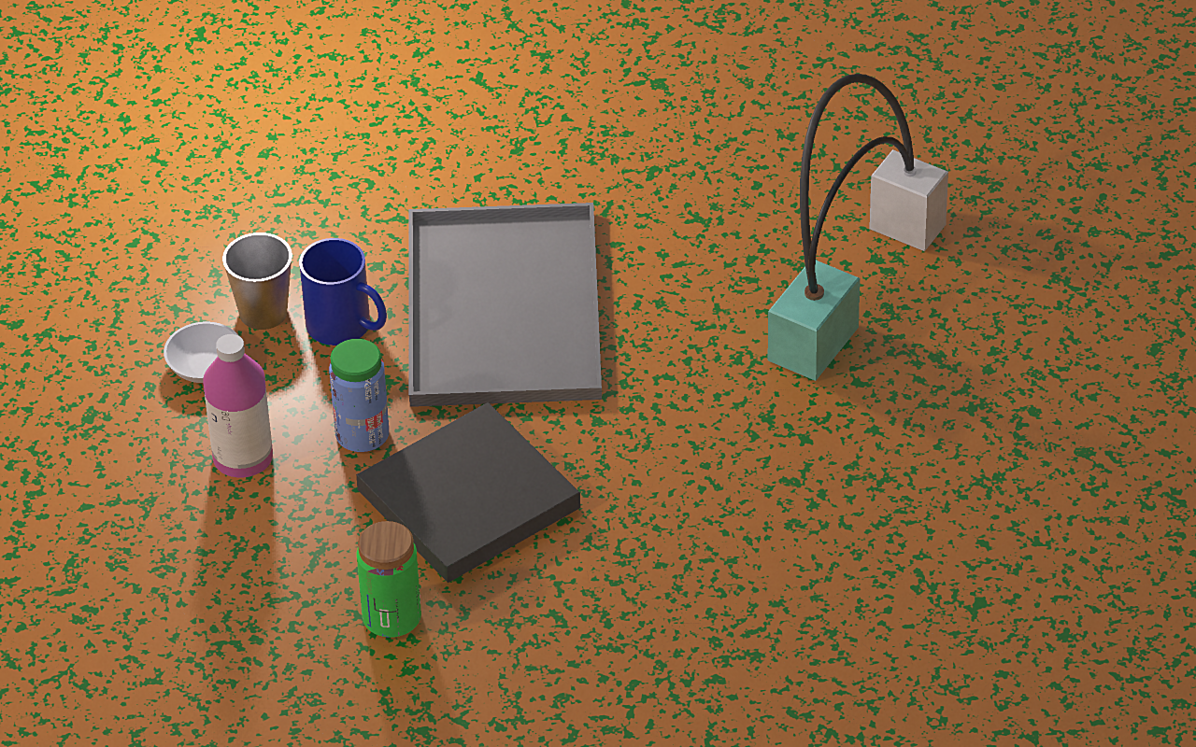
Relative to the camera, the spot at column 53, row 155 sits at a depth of 528 cm.
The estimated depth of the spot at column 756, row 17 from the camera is 543 cm.
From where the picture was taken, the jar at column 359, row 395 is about 486 cm away.
